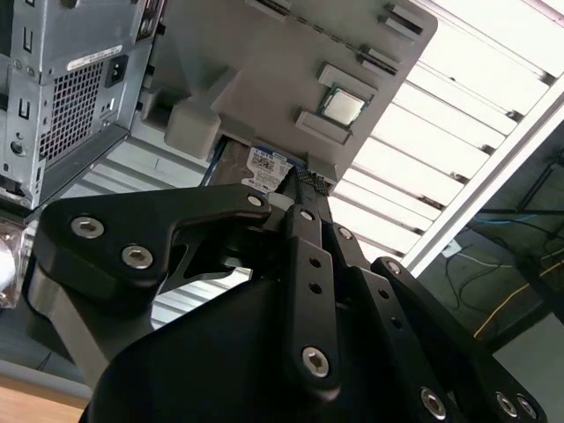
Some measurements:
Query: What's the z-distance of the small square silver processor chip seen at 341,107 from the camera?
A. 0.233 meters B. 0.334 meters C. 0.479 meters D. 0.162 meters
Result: B
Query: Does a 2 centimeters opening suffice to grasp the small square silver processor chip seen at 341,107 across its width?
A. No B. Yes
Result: A
